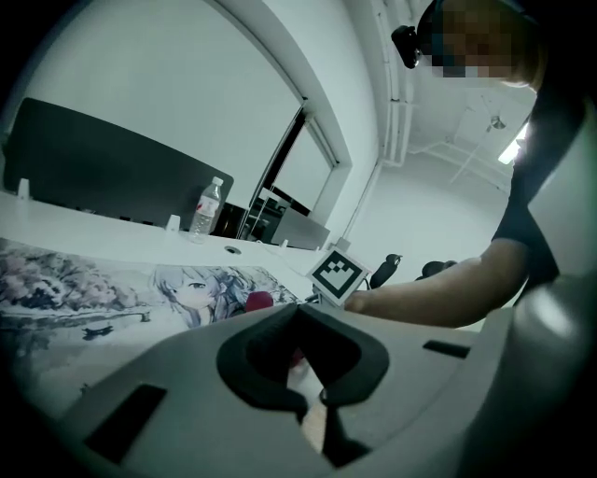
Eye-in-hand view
Distance from camera: which is greater, the cloth at pixel [258, 301] or the spot at [187, 142]?
Answer:
The spot at [187, 142].
Distance from camera: which is greater, the spot at [200, 304] or the spot at [384, 134]?
Answer:
The spot at [384, 134].
Distance from camera: which is greater, the spot at [375, 253] or the spot at [350, 133]?
Answer:
The spot at [375, 253].
